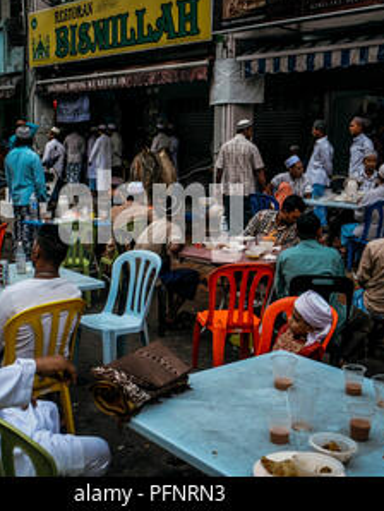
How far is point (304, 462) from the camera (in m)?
2.006
